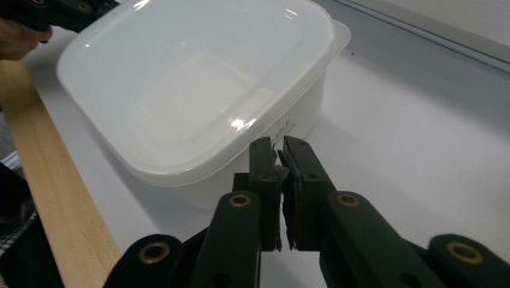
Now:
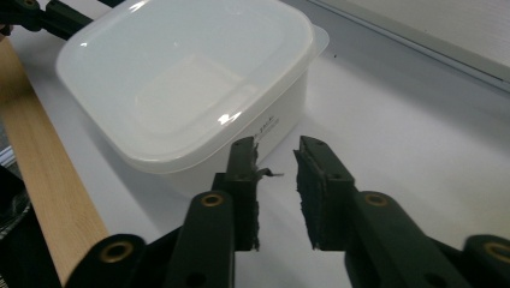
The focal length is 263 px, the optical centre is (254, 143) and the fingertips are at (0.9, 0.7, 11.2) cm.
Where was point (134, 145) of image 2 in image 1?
[140, 156]
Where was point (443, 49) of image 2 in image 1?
[473, 43]
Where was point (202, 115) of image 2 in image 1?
[214, 122]
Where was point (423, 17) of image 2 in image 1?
[450, 8]
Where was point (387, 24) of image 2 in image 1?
[411, 18]
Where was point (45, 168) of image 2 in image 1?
[51, 175]
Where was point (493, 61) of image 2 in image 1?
out of view
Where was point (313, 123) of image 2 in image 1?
[330, 125]
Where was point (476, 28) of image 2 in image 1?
out of view
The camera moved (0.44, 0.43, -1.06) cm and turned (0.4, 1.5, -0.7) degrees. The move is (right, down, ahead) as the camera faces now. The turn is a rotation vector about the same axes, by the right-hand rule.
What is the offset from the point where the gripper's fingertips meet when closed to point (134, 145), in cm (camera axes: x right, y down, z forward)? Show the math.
Same point in image 1: (140, 156)
Lens distortion: small
Corrected for the turn = (140, 156) rotated by (-0.4, -1.5, 0.7) degrees = (132, 157)
Parallax in y = 157 − 145 = 12 px
Pixels from centre = 157 − 143 = 14 px
Depth = (focal length × move down − pixels from centre × move ahead) ÷ parallax = (263 × 0.43 − 14 × (-1.06)) ÷ 12 = (113.09 − (-14.84)) ÷ 12 = 127.93 ÷ 12 = 10.7 cm
Right of the camera = (x − centre x) × depth ÷ focal length = (134 − 254) × 10.7 ÷ 263 = -4.9 cm
Down from the camera = (y − centre y) × depth ÷ focal length = (145 − 143) × 10.7 ÷ 263 = 0.1 cm
Offset = (right, down, depth) − fingertips = (-4.9, 0.1, 10.7) − (0.9, 0.7, 11.2) = (-5.8, -0.6, -0.5) cm
Is that point where the fingertips would close? no
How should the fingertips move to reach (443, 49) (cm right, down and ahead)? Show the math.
Same point in image 1: (473, 43)
Lens distortion: small
Corrected for the turn = (473, 43) rotated by (-0.4, -1.5, 0.7) degrees = (462, 50)
Parallax in x = 462 − 443 = 19 px
Pixels from centre = 462 − 254 = 208 px
Depth = (focal length × move right − pixels from centre × move ahead) ÷ parallax = (263 × 0.44 − 208 × (-1.06)) ÷ 19 = (115.72 − (-220.48)) ÷ 19 = 336.2 ÷ 19 = 17.7 cm
Right of the camera ≈ 12.9 cm
Down from the camera ≈ -6.4 cm
Offset = (right, down, depth) − fingertips = (12.9, -6.4, 17.7) − (0.9, 0.7, 11.2) = (12.0, -7.1, 6.5) cm
Is that point where the fingertips would close? no
